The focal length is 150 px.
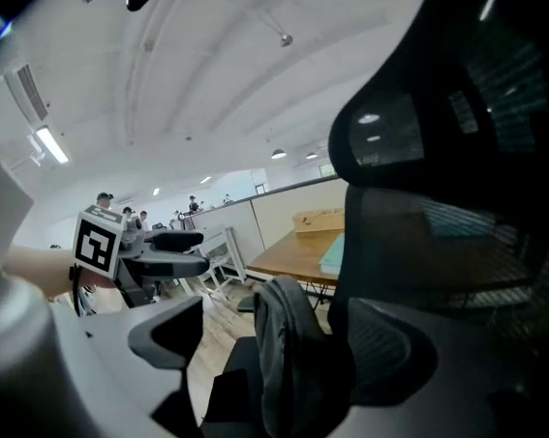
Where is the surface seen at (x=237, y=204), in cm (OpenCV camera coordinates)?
(-40.0, -15.9, 155.8)

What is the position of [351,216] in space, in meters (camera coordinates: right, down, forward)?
(0.192, -0.008, 0.338)

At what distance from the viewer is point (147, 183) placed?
10.111ft

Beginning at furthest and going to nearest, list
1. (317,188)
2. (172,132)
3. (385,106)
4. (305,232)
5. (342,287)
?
(172,132)
(317,188)
(305,232)
(342,287)
(385,106)

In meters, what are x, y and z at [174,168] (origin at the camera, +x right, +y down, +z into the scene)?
(-2.859, -1.469, 3.624)

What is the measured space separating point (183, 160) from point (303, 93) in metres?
4.003

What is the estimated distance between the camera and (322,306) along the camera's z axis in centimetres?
112.9

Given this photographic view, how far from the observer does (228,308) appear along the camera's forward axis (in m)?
1.363

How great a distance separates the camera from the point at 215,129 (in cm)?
415.6

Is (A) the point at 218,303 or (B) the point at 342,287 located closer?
(B) the point at 342,287

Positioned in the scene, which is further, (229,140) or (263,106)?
(229,140)

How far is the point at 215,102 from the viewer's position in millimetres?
3027

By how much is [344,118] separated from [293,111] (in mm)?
5287

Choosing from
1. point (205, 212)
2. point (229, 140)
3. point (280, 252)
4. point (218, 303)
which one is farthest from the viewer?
point (229, 140)

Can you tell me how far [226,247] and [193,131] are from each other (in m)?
4.108

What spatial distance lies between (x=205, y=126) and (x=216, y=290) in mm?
4554

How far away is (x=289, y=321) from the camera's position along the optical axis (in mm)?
153

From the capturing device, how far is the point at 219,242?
1.568m

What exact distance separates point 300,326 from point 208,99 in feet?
14.199

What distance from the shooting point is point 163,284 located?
86.66 inches

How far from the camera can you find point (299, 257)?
58.4cm

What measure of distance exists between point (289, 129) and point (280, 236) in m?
5.512
